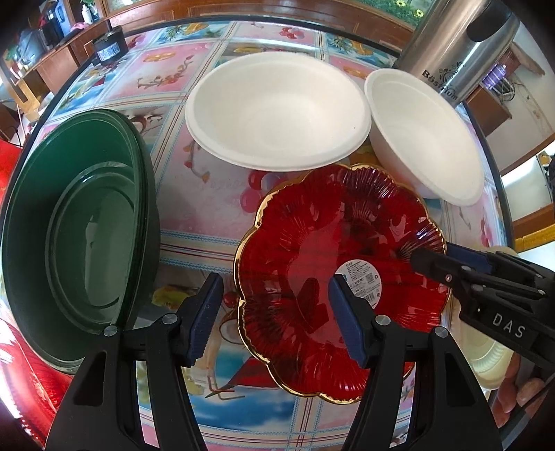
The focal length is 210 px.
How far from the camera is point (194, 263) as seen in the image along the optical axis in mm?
136

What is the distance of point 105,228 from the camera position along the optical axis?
0.431 feet

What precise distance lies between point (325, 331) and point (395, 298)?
0.062 m

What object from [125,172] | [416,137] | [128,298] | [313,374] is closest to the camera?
[128,298]

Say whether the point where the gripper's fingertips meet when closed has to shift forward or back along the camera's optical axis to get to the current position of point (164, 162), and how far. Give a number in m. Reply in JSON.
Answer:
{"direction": "forward", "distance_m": 0.024}

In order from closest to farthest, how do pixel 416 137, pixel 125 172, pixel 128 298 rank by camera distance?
pixel 128 298 < pixel 125 172 < pixel 416 137

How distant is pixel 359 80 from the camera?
214 millimetres

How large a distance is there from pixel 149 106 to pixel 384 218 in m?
0.249

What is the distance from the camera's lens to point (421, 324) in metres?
0.122

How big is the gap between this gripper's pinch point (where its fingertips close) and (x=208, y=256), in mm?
48

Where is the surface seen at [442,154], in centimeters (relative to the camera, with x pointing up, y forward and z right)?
(8.2, 17.7, 18.8)

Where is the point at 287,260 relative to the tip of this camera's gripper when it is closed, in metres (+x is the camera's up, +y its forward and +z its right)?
(0.013, 0.008, 0.008)

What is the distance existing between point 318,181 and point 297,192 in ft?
0.054

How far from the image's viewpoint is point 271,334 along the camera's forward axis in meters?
0.117

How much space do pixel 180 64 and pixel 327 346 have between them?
336mm

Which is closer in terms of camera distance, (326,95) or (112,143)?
(112,143)

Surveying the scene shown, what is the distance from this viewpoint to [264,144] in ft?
0.530

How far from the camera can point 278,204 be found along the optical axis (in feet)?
0.408

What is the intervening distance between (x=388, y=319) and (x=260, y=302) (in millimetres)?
74

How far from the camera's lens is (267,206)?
4.74 inches

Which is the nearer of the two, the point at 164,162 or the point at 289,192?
the point at 289,192

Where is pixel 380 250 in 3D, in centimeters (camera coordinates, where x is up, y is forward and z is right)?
(-1.8, 15.1, 8.1)

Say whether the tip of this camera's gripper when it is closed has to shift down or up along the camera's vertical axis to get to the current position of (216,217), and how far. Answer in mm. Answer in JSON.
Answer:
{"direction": "up", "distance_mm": 42}

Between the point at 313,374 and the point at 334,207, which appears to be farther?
the point at 334,207

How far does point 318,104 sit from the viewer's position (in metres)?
0.164

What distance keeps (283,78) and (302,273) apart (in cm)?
16.4

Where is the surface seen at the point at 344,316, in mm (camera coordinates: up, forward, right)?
(-41, 88, 32)
